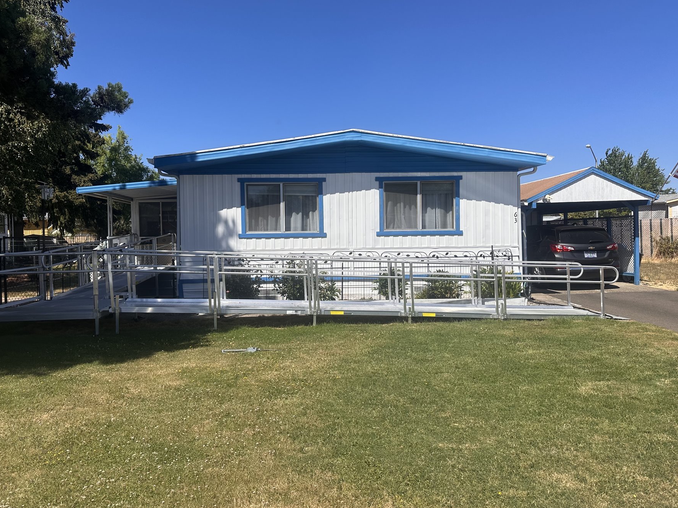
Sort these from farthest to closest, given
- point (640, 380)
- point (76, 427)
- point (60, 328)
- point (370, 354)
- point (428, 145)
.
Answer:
point (428, 145) → point (60, 328) → point (370, 354) → point (640, 380) → point (76, 427)

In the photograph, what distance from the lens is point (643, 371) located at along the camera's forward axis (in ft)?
18.4

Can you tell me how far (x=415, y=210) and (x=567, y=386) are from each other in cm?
636

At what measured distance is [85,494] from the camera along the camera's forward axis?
3.25m

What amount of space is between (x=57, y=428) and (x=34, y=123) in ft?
31.0

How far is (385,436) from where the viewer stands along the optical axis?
13.3 ft

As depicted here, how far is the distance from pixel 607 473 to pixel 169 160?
354 inches

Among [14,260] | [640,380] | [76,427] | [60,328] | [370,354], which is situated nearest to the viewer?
[76,427]

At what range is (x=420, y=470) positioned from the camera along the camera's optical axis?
353 centimetres

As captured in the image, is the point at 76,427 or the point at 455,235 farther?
the point at 455,235

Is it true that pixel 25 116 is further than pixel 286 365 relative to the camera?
Yes

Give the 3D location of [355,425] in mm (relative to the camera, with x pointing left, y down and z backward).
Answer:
(-139, 1421, -4294)

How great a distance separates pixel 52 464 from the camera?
3.64m

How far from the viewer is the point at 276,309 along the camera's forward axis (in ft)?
27.4

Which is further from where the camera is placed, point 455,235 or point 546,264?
point 455,235

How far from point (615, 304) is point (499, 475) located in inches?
337

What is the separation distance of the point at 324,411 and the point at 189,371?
6.59 ft

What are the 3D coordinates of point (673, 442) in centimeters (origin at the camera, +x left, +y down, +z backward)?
(-250, 141, -391)

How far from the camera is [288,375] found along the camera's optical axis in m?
5.65

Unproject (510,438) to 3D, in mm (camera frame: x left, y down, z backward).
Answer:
(-1315, 1417, -4003)

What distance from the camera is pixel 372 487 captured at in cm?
334

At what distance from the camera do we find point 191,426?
4294 millimetres

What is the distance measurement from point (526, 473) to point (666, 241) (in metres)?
20.5
